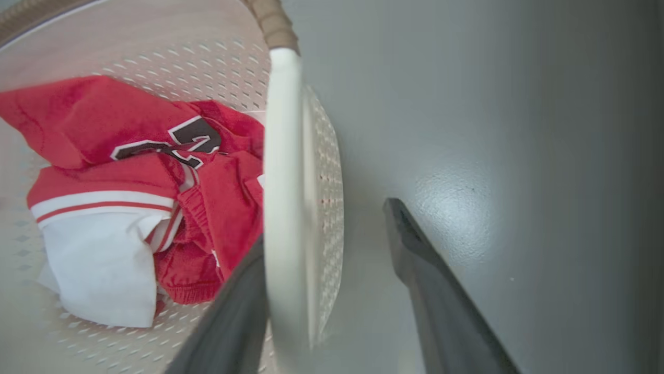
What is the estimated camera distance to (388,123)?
0.218 meters

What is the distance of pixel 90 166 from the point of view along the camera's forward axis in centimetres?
18.5

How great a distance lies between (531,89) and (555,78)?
0.058ft

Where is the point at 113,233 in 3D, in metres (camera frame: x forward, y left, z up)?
(0.181, 0.159, -0.034)

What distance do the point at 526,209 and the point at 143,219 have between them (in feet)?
0.962

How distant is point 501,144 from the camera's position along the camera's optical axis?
0.204 m

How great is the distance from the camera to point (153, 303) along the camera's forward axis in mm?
209

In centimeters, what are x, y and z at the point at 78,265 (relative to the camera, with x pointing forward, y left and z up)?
(18.3, 19.0, -5.9)

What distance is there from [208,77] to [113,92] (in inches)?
2.70

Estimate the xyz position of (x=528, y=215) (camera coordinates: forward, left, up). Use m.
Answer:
(0.199, -0.156, -0.023)

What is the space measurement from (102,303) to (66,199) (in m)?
0.085

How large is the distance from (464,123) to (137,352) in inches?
12.44

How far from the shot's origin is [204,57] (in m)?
0.164

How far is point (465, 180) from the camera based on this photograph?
212 mm

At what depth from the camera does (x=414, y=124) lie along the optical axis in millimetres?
218

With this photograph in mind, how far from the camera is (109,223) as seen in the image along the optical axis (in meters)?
0.179

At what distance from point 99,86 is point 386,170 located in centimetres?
22.4

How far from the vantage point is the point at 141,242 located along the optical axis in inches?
7.43
